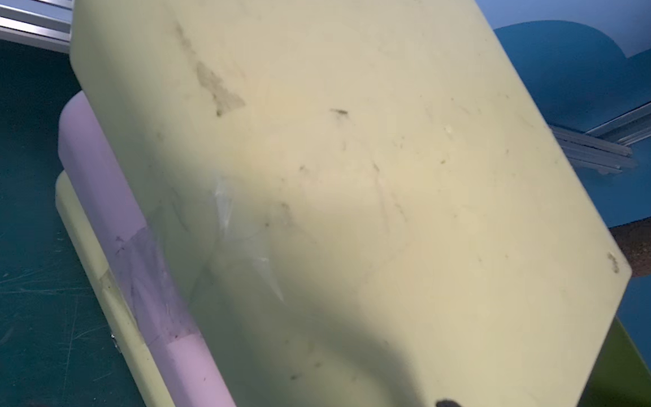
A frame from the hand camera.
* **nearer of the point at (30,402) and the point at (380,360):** the point at (380,360)
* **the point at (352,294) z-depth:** 10.4 cm
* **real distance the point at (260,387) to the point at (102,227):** 10.7 cm
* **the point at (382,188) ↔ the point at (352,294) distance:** 3.4 cm
